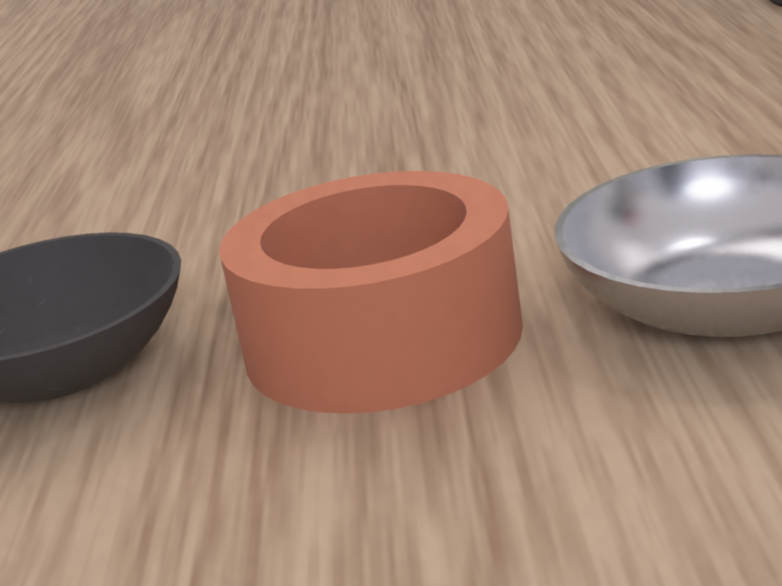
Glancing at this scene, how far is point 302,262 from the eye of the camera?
19.55 inches

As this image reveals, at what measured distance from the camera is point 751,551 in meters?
0.338

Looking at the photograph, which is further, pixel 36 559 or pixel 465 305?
pixel 465 305

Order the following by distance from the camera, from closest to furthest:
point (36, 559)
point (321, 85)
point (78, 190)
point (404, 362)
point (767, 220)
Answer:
1. point (36, 559)
2. point (404, 362)
3. point (767, 220)
4. point (78, 190)
5. point (321, 85)

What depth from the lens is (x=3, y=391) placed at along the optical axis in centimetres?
45.4

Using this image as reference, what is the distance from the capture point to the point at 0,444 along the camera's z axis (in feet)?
1.491

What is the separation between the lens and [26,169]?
0.755 m

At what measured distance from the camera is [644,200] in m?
0.507

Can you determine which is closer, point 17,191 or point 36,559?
point 36,559

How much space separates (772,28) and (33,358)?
1.736 feet

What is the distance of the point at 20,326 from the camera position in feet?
1.728

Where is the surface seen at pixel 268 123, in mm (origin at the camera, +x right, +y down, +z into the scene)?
(-74, -102, 763)

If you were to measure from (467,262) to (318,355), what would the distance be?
2.33 inches

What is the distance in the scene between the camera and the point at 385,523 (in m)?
0.375

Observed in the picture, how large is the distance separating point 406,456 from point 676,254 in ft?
0.514

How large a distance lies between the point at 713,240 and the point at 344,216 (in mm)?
146

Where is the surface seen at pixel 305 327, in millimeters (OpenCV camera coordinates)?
(-29, 12, 426)

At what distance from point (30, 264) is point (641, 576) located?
0.309m

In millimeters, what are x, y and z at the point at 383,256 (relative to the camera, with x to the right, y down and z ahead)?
(-3, -15, 509)

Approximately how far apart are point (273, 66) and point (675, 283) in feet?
1.565

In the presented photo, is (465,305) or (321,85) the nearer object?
(465,305)

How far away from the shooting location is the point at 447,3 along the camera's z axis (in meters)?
0.981

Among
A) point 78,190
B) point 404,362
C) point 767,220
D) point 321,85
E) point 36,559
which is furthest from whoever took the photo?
point 321,85
